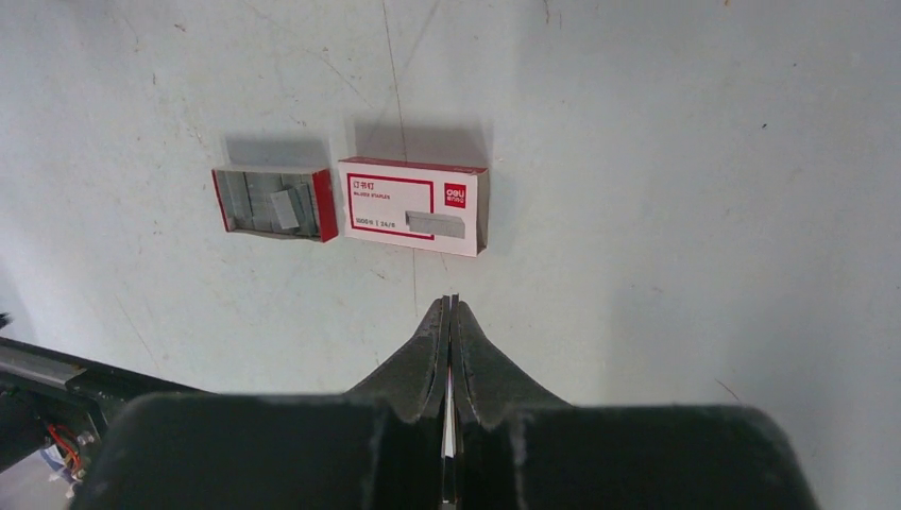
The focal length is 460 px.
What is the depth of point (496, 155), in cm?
19.5
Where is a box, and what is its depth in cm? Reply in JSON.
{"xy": [414, 202], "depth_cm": 20.0}
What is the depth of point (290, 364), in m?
0.297
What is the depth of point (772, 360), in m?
0.183
